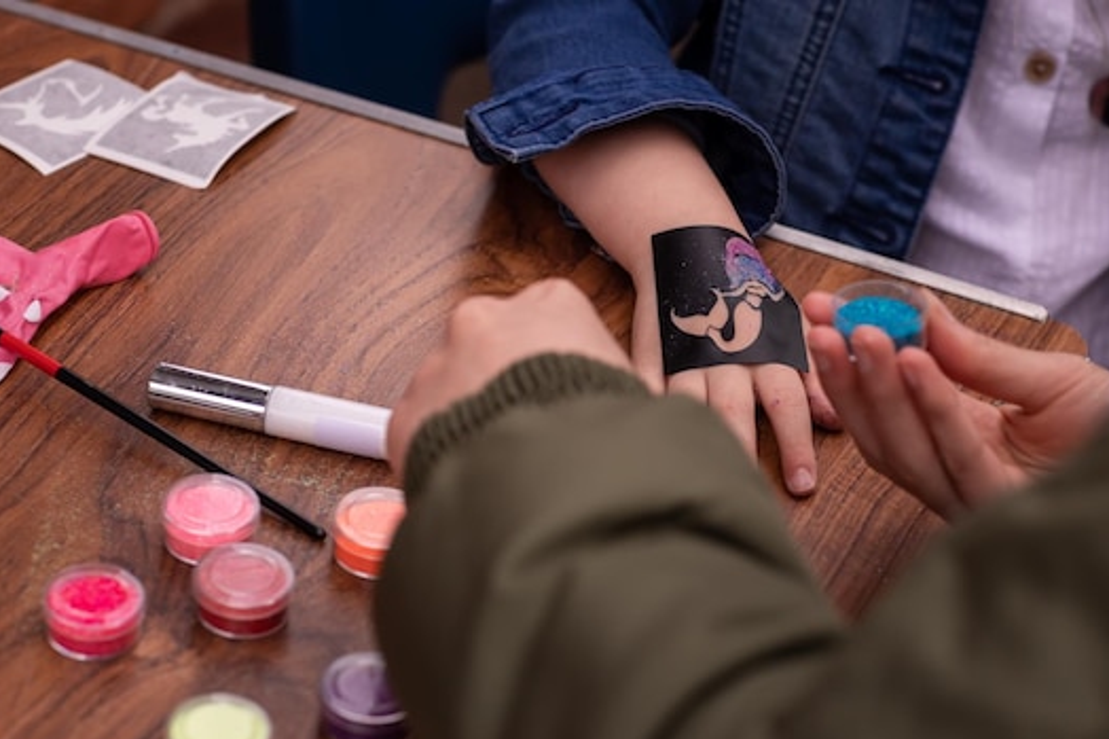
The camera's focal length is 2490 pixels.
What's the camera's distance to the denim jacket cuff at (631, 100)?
The depth is 94.7 centimetres.
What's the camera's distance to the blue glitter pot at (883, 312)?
The depth is 82.0 centimetres.
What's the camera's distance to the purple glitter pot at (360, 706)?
The depth is 70.6 centimetres.
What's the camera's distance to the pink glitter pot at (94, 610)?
The depth is 72.3 centimetres.
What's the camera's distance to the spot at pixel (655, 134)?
The depth is 95.8 centimetres.
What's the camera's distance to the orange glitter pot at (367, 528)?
The depth is 76.7 centimetres.
